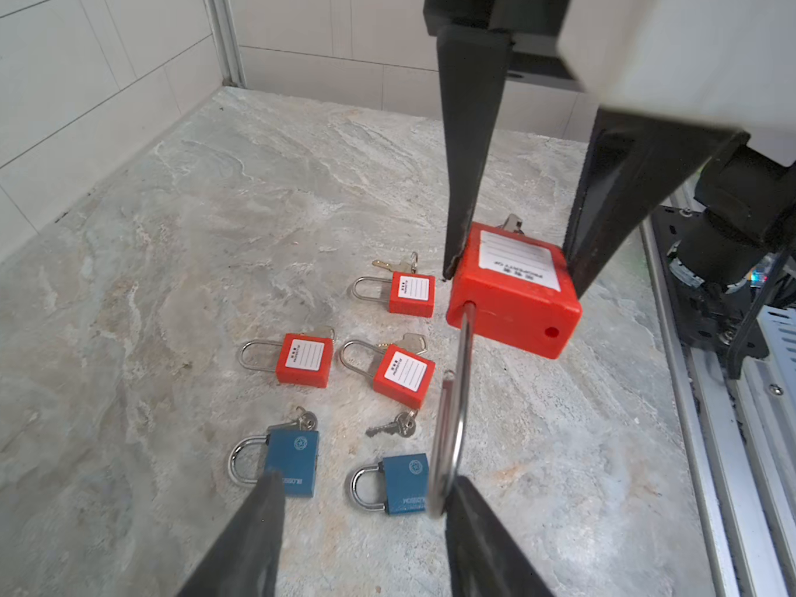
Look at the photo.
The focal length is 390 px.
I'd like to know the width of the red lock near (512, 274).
Roughly 3.8 cm.
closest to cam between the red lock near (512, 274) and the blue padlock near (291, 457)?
The red lock is nearer.
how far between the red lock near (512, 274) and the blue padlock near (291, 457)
About 24.7 cm apart.
